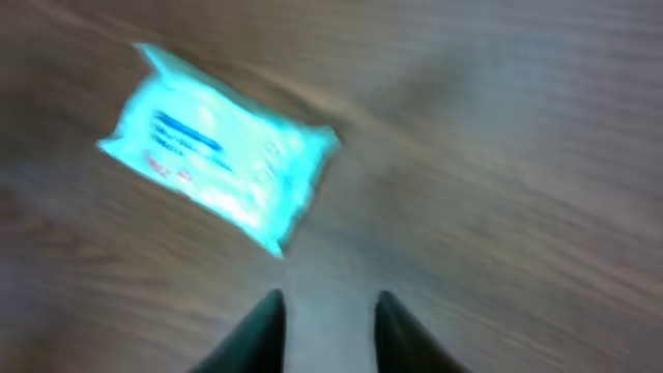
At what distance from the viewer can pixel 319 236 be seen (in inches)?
8.18

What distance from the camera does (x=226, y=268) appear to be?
0.229 m

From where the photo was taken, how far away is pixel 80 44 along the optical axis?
23.1cm

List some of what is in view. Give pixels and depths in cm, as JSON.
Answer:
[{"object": "blurred teal packet", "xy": [221, 144], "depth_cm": 18.7}]

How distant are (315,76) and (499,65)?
0.318ft

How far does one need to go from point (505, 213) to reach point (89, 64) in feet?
0.931

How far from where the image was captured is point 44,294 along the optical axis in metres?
0.281

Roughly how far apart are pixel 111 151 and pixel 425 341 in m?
0.219

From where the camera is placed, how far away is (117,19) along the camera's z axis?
0.221 m

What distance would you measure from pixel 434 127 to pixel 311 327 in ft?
0.482

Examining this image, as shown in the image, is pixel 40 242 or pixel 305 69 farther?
pixel 40 242

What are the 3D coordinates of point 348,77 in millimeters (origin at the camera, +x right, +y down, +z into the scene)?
(11, -60, 188)

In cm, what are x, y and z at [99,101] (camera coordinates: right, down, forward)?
(-16.1, -5.9, 23.4)

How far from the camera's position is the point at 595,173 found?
165mm

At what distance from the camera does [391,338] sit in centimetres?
8.3

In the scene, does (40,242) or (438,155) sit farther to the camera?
(40,242)

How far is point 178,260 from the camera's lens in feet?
0.783

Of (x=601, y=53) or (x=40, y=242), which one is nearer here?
(x=601, y=53)
